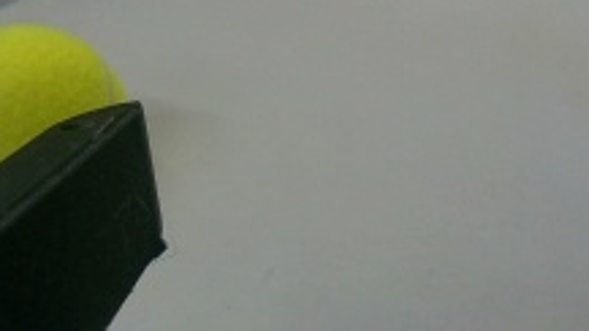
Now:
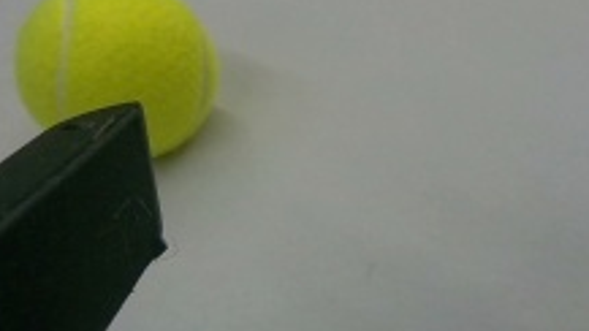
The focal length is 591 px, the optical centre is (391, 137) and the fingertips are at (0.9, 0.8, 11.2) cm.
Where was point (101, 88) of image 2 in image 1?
[2, 123]
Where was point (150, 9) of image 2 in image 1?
[53, 50]
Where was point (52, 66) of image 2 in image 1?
out of view
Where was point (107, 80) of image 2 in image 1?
[7, 115]
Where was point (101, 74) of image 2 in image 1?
[2, 111]
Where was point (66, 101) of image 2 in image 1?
out of view
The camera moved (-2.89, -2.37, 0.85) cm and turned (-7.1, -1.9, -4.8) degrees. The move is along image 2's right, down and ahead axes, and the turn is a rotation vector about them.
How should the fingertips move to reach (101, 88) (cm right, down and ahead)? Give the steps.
In image 1: (2, 123)
Lens distortion: small
With the camera's turn undone = (2, 123) rotated by (7.1, 1.9, 4.8) degrees = (30, 19)
Parallax in x = 30 - 101 = -71 px
Pixels from centre = 30 - 391 = -361 px
Depth = (focal length * move right - pixels from centre * move ahead) / parallax = (591 * (-2.89) - (-361) * 0.85) / (-71) = (-1707.99 - (-306.85)) / (-71) = -1401.14 / (-71) = 19.7 cm
Right of the camera = (x - centre x) * depth / focal length = (101 - 391) * 19.7 / 591 = -9.7 cm
Down from the camera = (y - centre y) * depth / focal length = (88 - 137) * 19.7 / 591 = -1.6 cm
From the fingertips = (right, down, depth) - fingertips = (-9.7, -1.6, 19.7) - (0.9, 0.8, 11.2) = (-10.6, -2.4, 8.5) cm
Between the fingers? no
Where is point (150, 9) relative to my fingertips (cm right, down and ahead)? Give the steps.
In image 1: (53, 50)
Lens distortion: small
With the camera's turn undone = (53, 50) rotated by (7.1, 1.9, 4.8) degrees = (81, -52)
Parallax in x = 81 - 150 = -69 px
Pixels from centre = 81 - 391 = -310 px
Depth = (focal length * move right - pixels from centre * move ahead) / parallax = (591 * (-2.89) - (-310) * 0.85) / (-69) = (-1707.99 - (-263.5)) / (-69) = -1444.49 / (-69) = 20.9 cm
Right of the camera = (x - centre x) * depth / focal length = (150 - 391) * 20.9 / 591 = -8.5 cm
Down from the camera = (y - centre y) * depth / focal length = (9 - 137) * 20.9 / 591 = -4.5 cm
From the fingertips = (right, down, depth) - fingertips = (-8.5, -4.5, 20.9) - (0.9, 0.8, 11.2) = (-9.4, -5.3, 9.7) cm
Between the fingers? no
